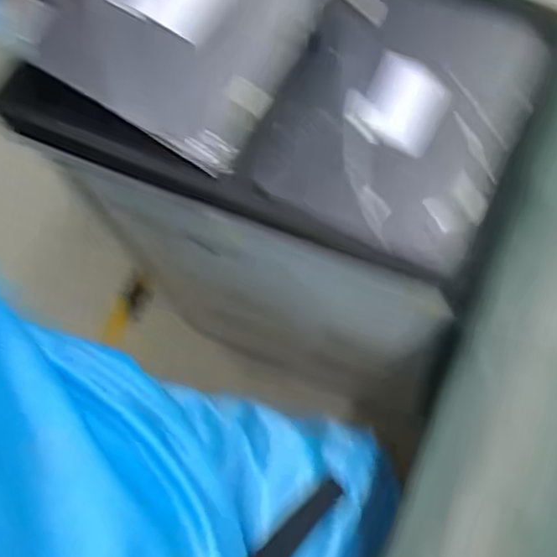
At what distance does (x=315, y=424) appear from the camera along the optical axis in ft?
1.893

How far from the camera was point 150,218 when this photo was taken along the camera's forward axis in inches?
27.33

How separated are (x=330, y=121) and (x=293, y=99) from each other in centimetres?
3.7

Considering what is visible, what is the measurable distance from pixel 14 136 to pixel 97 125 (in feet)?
0.353

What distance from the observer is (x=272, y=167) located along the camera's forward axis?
0.561 m

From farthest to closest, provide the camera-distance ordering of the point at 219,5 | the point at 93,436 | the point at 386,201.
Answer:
the point at 219,5, the point at 386,201, the point at 93,436

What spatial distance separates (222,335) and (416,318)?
0.587 metres

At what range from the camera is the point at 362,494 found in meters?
0.510

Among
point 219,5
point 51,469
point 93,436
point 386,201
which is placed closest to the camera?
point 51,469

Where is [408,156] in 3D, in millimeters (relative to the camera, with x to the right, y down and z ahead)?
(115, -102, 547)

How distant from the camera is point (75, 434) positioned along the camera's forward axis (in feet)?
1.199

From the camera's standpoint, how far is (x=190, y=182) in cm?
55.6

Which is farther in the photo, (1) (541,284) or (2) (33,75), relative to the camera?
(2) (33,75)

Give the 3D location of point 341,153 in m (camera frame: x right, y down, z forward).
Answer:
(0.059, -0.103, 0.557)

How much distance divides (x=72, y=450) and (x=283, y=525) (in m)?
0.200

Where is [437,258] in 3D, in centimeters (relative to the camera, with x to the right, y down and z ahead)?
(13.4, -1.6, 50.9)

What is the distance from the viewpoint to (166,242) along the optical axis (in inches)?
29.19

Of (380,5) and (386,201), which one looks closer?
(386,201)

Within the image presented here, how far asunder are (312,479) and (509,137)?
340mm

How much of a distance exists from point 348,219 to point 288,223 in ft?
0.164

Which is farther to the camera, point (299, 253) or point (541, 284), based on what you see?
point (299, 253)

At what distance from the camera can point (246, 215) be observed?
55.7cm

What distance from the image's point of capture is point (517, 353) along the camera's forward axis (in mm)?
368
